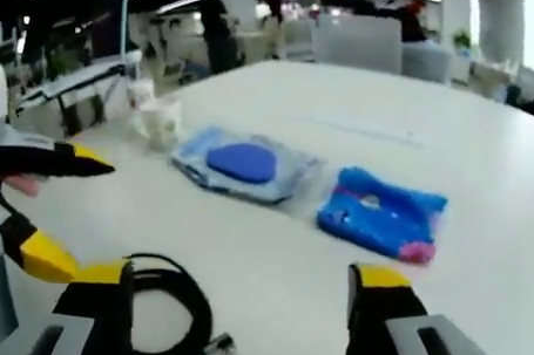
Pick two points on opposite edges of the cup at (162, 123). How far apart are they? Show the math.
Physical size ≈ 6.6 cm
Edges: (142, 123), (180, 123)
Size in the image = 180 − 142 = 38 px
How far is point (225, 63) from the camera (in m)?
3.38
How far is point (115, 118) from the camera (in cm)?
64.6
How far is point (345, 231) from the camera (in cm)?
21.9
